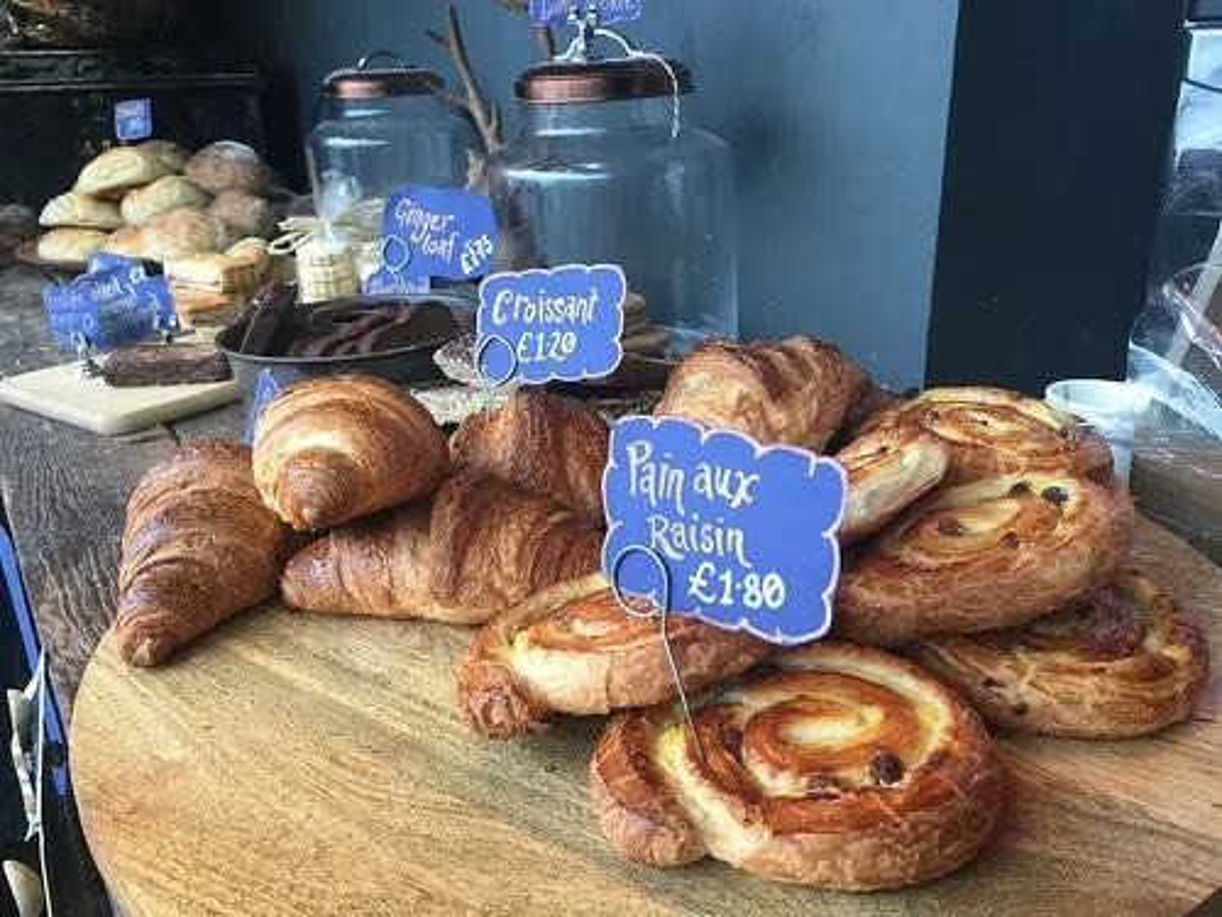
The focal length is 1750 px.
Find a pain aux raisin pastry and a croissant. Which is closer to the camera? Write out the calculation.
Pain aux raisin pastry: pixel (805, 776), depth ≈ 57.2 cm
Croissant: pixel (446, 556), depth ≈ 68.4 cm
Comparison: 57.2 < 68.4
Answer: pain aux raisin pastry
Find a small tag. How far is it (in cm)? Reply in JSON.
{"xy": [727, 526], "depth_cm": 59.0}
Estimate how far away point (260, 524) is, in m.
0.72
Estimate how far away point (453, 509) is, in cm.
69.1
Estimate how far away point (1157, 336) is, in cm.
101.5
